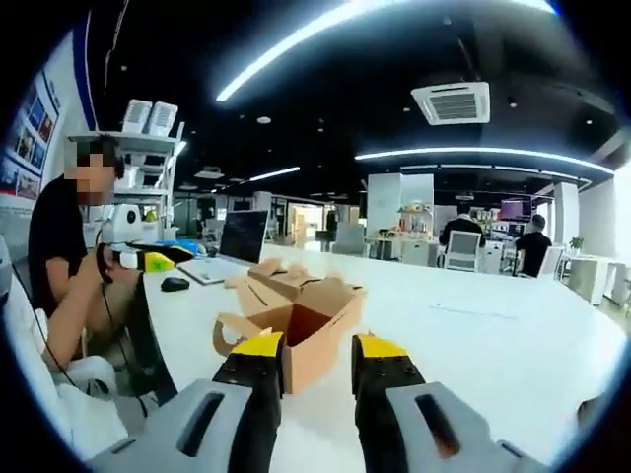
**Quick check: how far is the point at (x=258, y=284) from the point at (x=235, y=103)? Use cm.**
It's about 314.7 cm.

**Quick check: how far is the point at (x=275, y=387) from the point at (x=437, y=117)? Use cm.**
It's about 301.2 cm.

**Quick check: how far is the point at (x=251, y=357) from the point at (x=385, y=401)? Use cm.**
It's about 5.9 cm.

